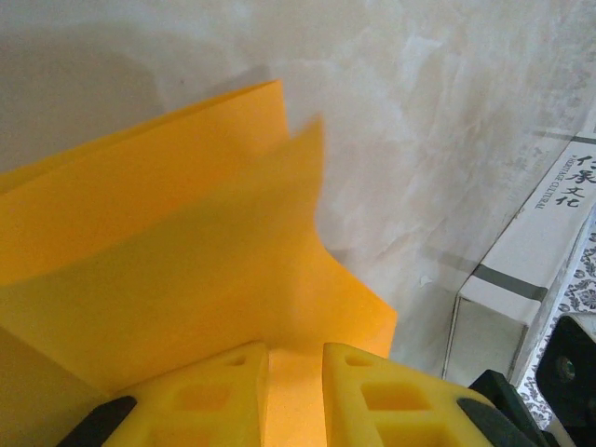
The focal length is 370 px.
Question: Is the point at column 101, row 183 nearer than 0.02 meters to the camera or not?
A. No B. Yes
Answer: A. No

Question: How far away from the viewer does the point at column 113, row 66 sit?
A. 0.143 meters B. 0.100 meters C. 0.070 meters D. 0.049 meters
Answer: D. 0.049 meters

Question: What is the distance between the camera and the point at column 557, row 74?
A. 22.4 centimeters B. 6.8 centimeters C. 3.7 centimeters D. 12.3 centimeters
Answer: A. 22.4 centimeters

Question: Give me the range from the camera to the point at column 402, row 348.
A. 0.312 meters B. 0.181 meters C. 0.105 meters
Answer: B. 0.181 meters

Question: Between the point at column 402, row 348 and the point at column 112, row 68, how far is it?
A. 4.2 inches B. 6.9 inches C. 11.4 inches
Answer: B. 6.9 inches

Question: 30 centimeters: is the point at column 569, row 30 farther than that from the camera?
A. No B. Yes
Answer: A. No

